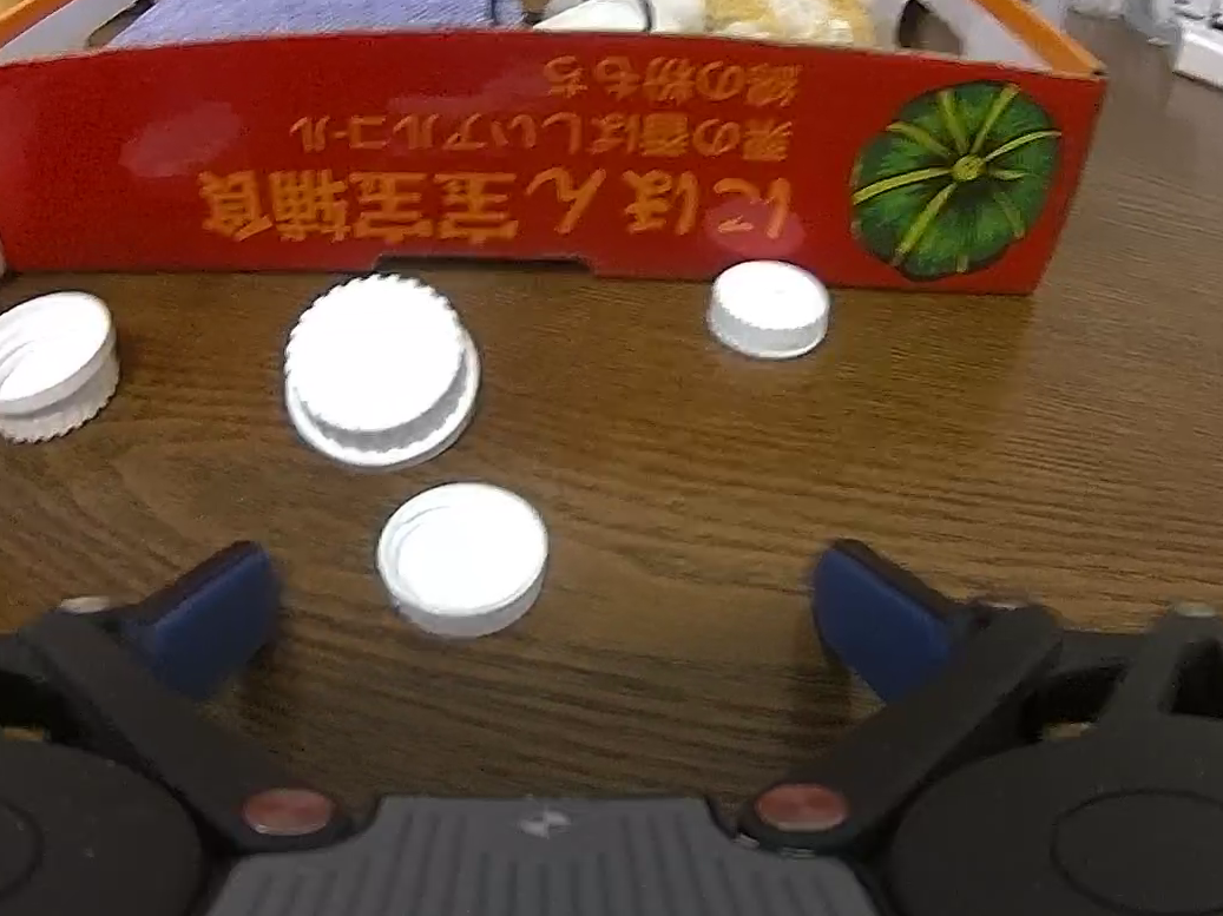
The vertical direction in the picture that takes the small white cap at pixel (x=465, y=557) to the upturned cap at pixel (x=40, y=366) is up.
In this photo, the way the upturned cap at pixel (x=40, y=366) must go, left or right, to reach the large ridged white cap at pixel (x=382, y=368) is right.
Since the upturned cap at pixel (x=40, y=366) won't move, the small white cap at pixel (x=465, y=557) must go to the left in the image to meet it.
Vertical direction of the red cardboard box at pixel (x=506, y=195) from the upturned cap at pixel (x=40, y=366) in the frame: up
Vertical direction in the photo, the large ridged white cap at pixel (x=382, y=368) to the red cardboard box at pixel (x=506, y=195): up.
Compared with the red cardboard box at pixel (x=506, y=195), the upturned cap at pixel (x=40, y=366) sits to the left in the photo.
